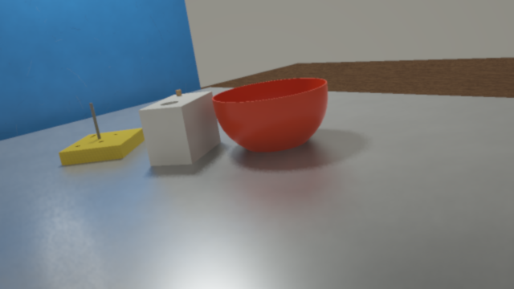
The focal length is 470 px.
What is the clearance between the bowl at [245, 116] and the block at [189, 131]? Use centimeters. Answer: Approximately 1.3 cm.
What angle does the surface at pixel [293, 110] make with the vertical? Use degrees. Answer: Approximately 5°.
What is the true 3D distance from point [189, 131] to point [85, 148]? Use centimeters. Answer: Approximately 16.2 cm.
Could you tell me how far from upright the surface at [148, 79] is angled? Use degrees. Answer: Approximately 0°.
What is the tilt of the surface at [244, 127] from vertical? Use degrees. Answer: Approximately 15°.
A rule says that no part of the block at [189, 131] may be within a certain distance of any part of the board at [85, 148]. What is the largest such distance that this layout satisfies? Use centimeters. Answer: Approximately 6.1 cm.
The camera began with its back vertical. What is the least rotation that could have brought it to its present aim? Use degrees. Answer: Approximately 15°.
